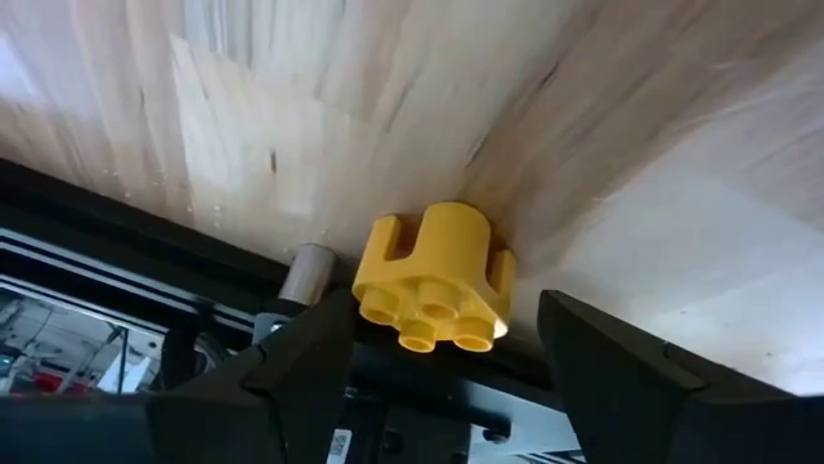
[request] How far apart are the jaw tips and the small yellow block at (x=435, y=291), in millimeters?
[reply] approx. 25 millimeters
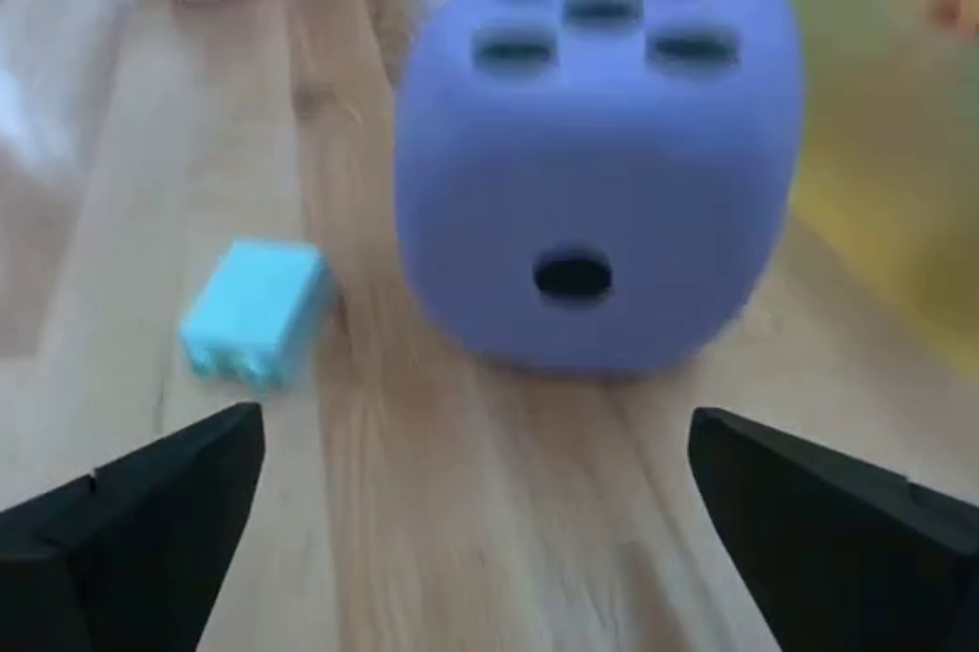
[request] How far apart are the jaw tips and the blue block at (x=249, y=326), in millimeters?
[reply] approx. 85 millimeters
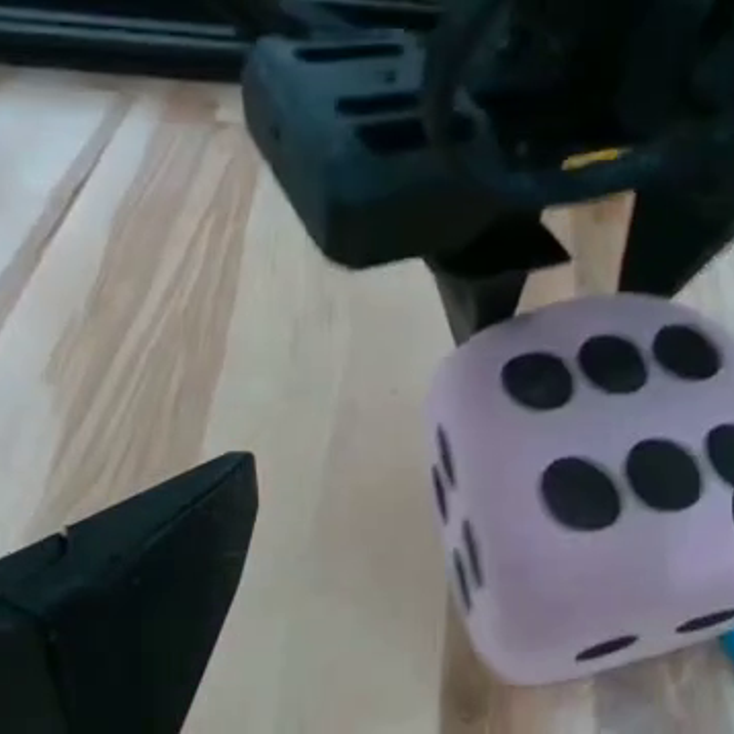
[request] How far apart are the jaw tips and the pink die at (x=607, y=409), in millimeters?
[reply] approx. 51 millimeters
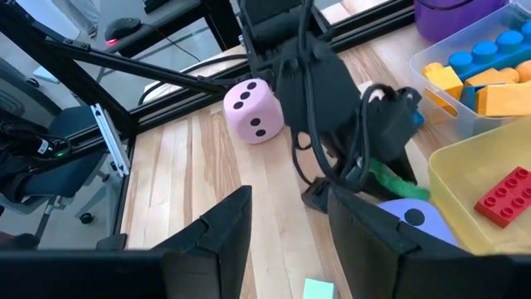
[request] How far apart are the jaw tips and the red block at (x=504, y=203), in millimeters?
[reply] approx. 301 millimeters
